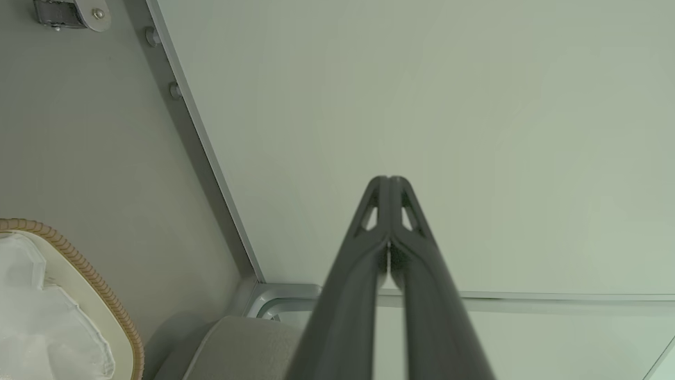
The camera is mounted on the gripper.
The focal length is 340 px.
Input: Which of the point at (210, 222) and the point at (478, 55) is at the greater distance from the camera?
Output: point at (210, 222)
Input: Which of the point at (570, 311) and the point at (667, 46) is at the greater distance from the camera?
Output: point at (570, 311)
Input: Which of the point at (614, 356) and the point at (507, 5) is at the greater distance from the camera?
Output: point at (614, 356)
